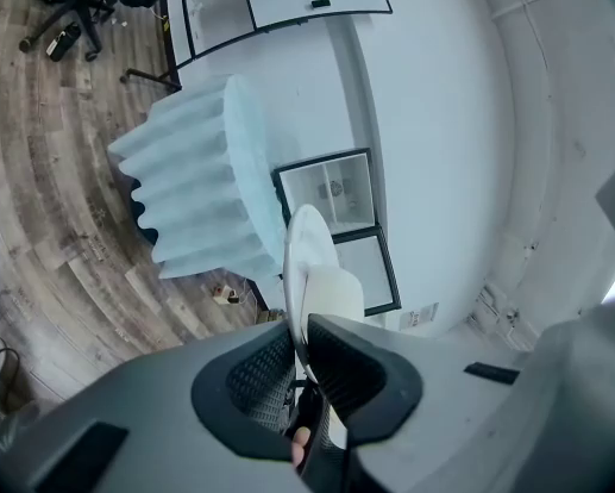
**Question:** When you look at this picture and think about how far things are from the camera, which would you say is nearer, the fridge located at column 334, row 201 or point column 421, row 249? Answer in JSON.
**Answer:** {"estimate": "fridge located at column 334, row 201"}

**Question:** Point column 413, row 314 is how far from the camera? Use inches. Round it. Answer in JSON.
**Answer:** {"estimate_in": 82}

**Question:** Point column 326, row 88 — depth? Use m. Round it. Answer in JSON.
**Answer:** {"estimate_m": 1.01}

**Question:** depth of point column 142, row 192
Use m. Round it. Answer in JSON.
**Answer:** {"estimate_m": 0.43}

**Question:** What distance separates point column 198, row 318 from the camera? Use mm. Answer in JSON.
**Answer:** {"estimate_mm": 1085}

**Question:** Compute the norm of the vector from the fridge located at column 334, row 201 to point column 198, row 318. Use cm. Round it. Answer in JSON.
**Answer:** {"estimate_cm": 119}

